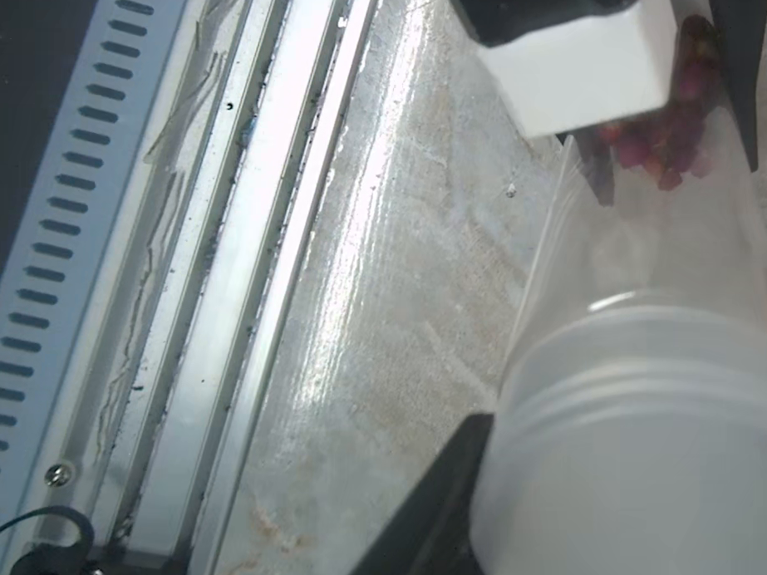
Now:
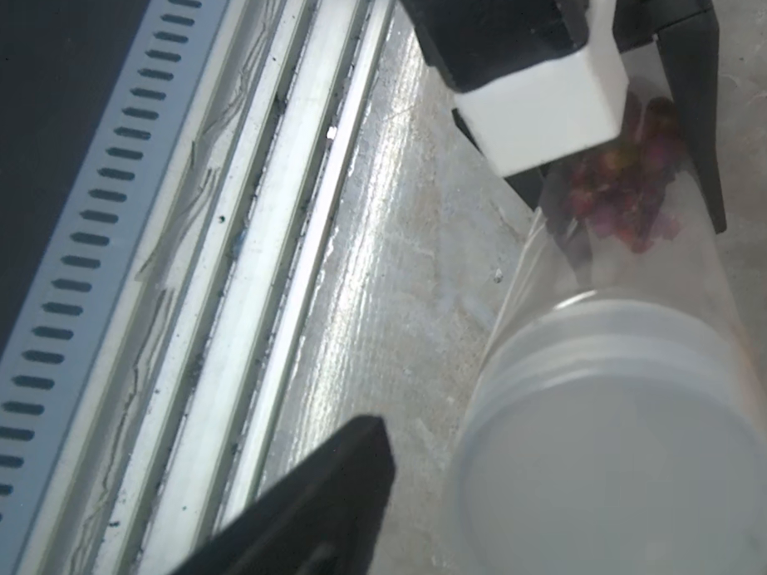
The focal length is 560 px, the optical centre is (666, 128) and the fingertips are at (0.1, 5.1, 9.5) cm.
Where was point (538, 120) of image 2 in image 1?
[574, 83]
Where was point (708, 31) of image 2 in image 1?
out of view
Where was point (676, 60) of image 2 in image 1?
out of view
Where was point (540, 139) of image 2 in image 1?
[575, 103]
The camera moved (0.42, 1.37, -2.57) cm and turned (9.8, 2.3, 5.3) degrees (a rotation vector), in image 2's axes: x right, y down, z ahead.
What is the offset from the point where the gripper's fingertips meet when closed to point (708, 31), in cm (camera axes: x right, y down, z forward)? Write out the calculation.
Same point in image 1: out of view, so can't triangulate
Estimated depth ≈ 19.1 cm
Right of the camera ≈ 1.4 cm
Down from the camera ≈ -3.1 cm
From the fingertips = (right, down, depth) - fingertips = (1.4, -3.1, 19.1) - (0.1, 5.1, 9.5) = (1.3, -8.2, 9.6) cm
Between the fingers? no
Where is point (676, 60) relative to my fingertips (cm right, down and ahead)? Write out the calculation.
Same point in image 1: out of view, so can't triangulate
Estimated depth ≈ 19.4 cm
Right of the camera ≈ 0.3 cm
Down from the camera ≈ -2.2 cm
From the fingertips = (right, down, depth) - fingertips = (0.3, -2.2, 19.4) - (0.1, 5.1, 9.5) = (0.2, -7.3, 9.9) cm
Between the fingers? no
